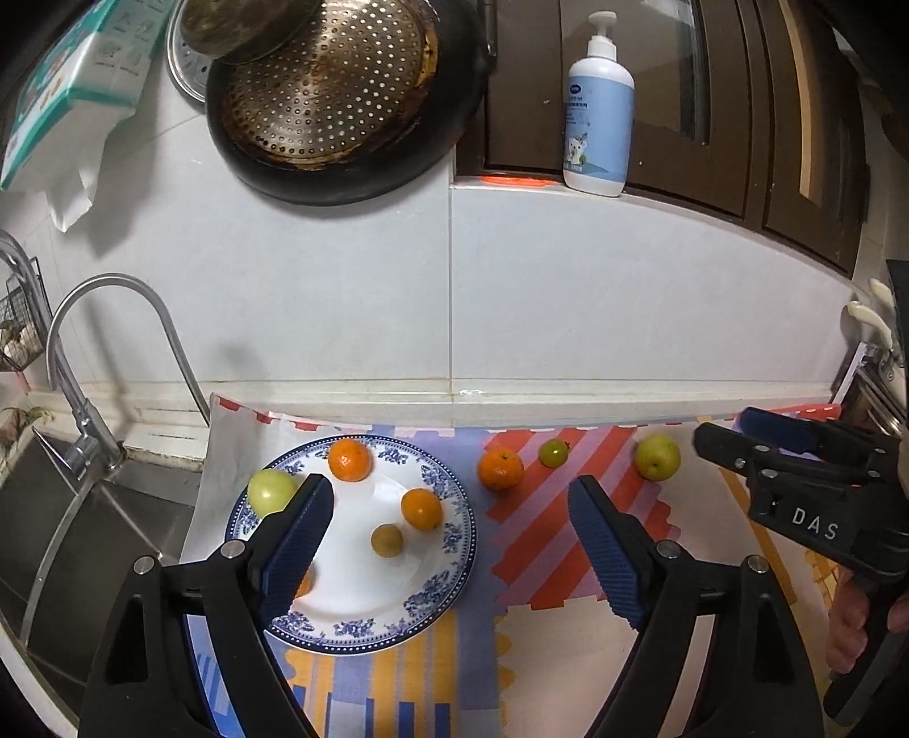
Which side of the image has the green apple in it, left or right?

right

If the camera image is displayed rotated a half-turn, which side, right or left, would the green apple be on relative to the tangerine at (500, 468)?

left

